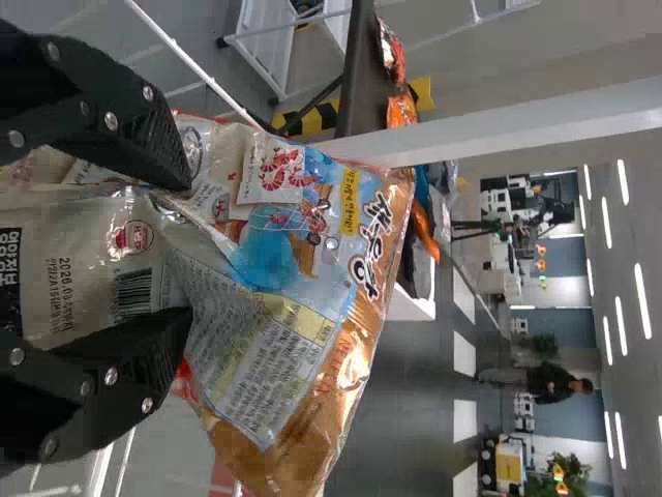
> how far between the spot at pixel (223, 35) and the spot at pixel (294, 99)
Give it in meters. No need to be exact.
about 0.4 m
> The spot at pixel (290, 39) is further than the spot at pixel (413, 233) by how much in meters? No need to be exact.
about 0.7 m
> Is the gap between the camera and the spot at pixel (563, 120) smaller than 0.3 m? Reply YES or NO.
YES
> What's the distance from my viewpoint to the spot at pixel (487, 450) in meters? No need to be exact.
about 5.7 m
